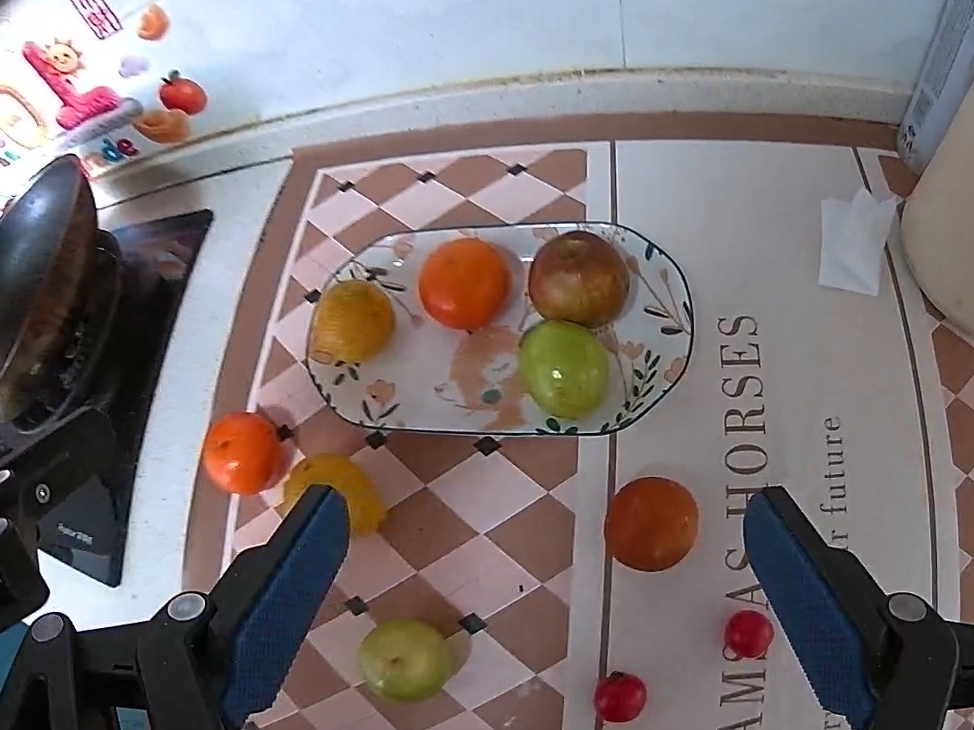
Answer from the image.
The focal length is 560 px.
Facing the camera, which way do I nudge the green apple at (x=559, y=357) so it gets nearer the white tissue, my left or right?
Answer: left
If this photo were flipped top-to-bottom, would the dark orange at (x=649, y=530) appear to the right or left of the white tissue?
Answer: left
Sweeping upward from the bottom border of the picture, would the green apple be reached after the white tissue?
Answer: no
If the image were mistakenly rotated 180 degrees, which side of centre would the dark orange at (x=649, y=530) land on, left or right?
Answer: left
